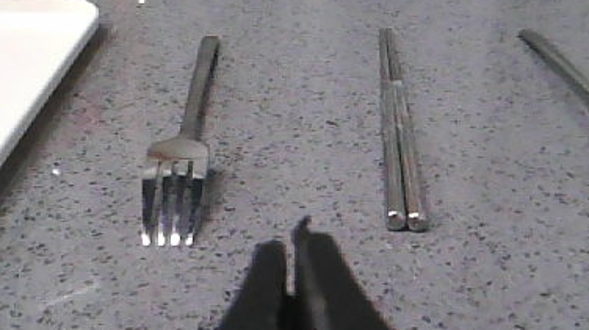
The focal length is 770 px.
Input: How far is the fork at pixel (177, 165) from where the fingertips are? Answer in centimeters.
Output: 17.6 cm away.
